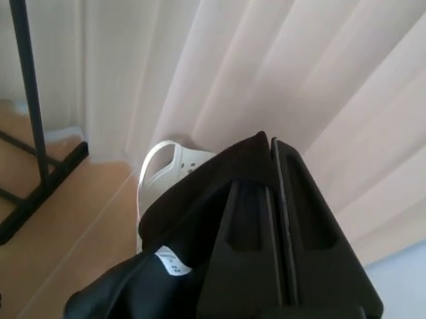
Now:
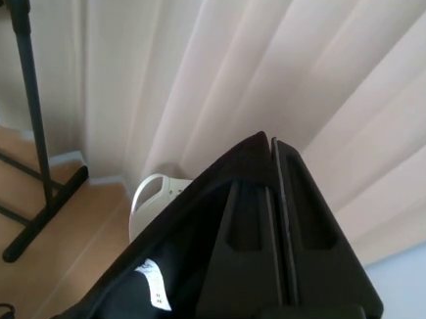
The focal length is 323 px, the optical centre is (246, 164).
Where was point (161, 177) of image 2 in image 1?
[172, 145]
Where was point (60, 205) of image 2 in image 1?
[57, 184]
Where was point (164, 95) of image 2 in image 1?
[178, 41]
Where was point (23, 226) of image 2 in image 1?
[14, 205]
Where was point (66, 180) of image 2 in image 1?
[63, 156]
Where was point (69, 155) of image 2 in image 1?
[67, 130]
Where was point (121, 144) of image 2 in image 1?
[126, 113]
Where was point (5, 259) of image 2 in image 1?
out of view
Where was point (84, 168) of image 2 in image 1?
[84, 145]
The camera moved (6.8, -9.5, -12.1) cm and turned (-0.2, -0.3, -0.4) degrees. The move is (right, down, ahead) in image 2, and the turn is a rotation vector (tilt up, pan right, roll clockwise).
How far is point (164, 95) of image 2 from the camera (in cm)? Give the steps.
Same point in image 1: (178, 41)
Lens distortion: small
With the camera's turn undone = (178, 41) rotated by (0.2, 0.3, 0.4) degrees = (181, 39)
Parallax in y = 39 - 95 = -56 px
Pixels from centre = 39 - 164 = -125 px
Depth = (focal length × move down - pixels from centre × move ahead) / parallax = (323 × (-9.5) - (-125) × (-12.1)) / (-56) = (-3068.5 - 1512.5) / (-56) = -4581 / (-56) = 81.8 cm
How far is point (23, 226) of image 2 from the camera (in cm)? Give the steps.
Same point in image 1: (14, 205)
Lens distortion: small
With the camera's turn undone = (14, 205) rotated by (0.2, 0.3, 0.4) degrees = (16, 202)
Parallax in y = 202 - 226 = -24 px
Pixels from centre = 202 - 164 = 38 px
Depth = (focal length × move down - pixels from centre × move ahead) / parallax = (323 × (-9.5) - 38 × (-12.1)) / (-24) = (-3068.5 - (-459.8)) / (-24) = -2608.7 / (-24) = 108.7 cm
